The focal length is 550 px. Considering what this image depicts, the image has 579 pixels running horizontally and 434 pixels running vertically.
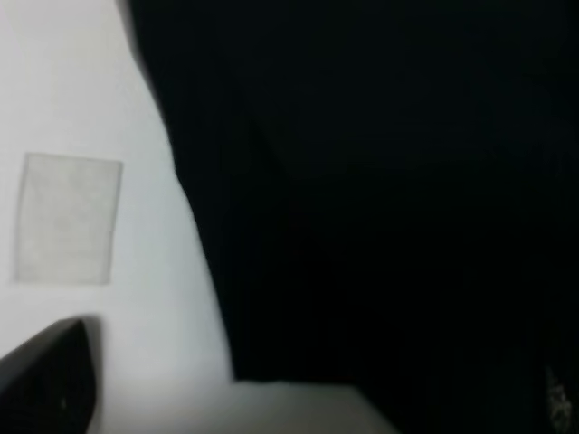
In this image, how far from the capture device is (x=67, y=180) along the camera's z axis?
0.116 metres

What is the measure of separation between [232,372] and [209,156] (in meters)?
0.051

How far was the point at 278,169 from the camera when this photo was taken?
13.2 centimetres

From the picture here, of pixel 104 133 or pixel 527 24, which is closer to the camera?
pixel 104 133

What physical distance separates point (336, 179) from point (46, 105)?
0.218 feet

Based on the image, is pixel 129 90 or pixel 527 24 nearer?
pixel 129 90

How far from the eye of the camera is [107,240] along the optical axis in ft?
0.388

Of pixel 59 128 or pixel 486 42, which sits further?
pixel 486 42

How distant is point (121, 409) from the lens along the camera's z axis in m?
0.120

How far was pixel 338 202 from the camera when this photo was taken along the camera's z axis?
13.5cm

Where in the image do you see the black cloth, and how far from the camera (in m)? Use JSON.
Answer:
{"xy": [379, 198], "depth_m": 0.139}

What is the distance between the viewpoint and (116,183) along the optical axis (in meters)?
0.119

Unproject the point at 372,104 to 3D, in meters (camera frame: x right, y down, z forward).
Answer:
(0.021, -0.028, 0.139)

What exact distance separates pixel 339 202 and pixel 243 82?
0.037m

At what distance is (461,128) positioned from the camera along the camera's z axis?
148 millimetres

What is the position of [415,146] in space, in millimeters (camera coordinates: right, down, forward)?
(33, -17, 143)

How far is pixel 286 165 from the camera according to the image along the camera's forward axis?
13.2 cm
